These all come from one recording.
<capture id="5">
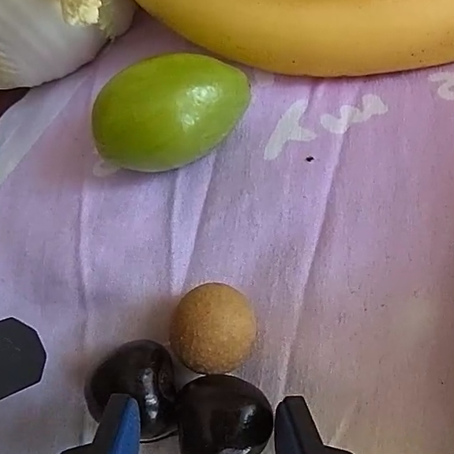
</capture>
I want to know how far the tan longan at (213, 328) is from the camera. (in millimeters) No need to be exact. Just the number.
129
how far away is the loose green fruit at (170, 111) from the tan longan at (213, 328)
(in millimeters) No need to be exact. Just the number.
68
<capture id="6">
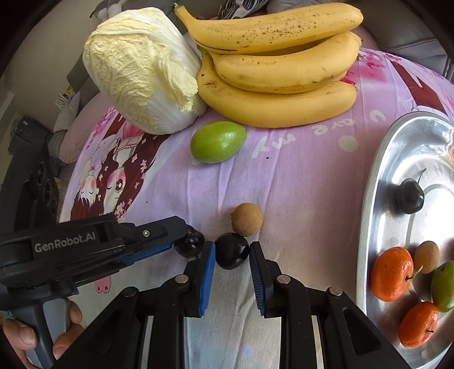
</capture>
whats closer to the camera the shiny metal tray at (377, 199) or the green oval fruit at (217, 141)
shiny metal tray
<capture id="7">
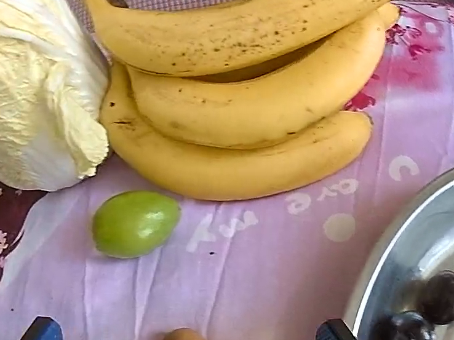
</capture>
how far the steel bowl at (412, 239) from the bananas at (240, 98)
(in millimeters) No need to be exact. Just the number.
117
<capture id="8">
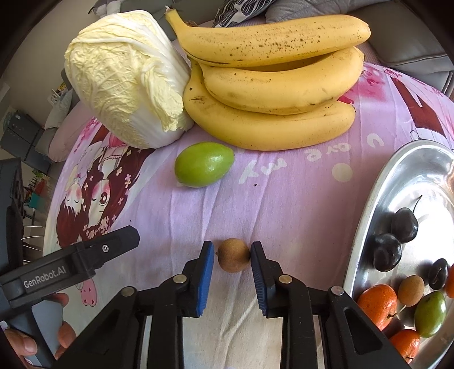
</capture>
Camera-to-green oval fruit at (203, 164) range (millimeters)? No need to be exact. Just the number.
139
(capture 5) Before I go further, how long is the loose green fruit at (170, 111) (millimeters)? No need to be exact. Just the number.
55
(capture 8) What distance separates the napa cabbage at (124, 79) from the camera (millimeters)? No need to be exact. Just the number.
88
